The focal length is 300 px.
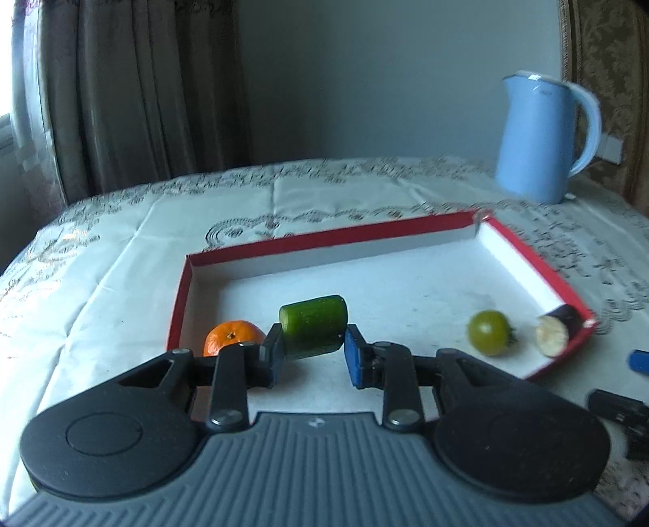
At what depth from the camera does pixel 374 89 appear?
1.003 meters

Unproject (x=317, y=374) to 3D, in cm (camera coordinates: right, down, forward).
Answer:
(0.0, 7.8, 19.2)

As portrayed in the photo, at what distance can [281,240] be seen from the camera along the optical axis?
0.905 ft

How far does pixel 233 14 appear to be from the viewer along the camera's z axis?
0.910m

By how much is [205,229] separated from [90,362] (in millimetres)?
224

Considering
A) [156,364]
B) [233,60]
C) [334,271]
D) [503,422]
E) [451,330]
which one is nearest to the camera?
[503,422]

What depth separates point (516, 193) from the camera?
1.487 ft

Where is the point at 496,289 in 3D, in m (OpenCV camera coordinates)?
(0.171, 0.030, 0.252)

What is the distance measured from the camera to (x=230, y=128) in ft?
3.802

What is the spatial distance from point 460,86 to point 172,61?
0.993 m

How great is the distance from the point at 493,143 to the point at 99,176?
130.7 cm

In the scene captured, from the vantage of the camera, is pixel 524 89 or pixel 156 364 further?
pixel 524 89

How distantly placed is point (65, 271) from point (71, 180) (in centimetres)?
38.4

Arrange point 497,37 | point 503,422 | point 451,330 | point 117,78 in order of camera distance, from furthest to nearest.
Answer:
point 497,37, point 117,78, point 451,330, point 503,422

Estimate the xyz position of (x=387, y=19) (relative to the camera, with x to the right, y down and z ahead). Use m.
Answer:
(0.263, -0.885, 0.844)

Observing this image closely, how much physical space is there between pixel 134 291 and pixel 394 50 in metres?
1.126

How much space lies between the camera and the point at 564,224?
36.5 cm

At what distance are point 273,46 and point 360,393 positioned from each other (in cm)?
124.4

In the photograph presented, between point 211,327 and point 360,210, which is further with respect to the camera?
point 360,210

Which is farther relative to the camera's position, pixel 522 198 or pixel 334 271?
pixel 522 198

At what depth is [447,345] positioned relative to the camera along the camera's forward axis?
0.671ft

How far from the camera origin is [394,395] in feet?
0.230

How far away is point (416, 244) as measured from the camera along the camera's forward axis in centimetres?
30.6
